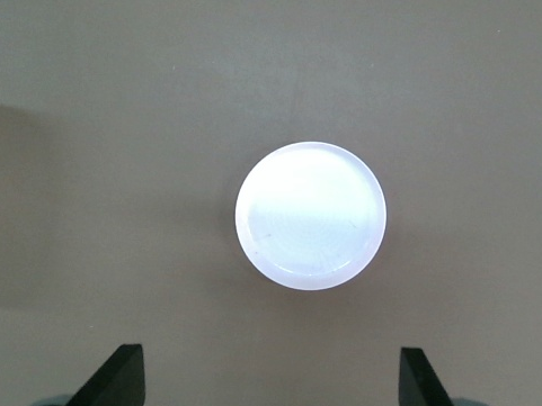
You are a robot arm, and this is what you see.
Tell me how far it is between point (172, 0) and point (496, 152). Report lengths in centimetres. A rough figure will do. 44 cm
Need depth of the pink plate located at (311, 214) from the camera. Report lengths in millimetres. 546 mm
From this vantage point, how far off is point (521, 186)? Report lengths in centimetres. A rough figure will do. 53 cm
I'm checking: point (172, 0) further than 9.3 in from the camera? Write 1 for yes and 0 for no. 1
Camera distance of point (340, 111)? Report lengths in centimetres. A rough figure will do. 53 cm
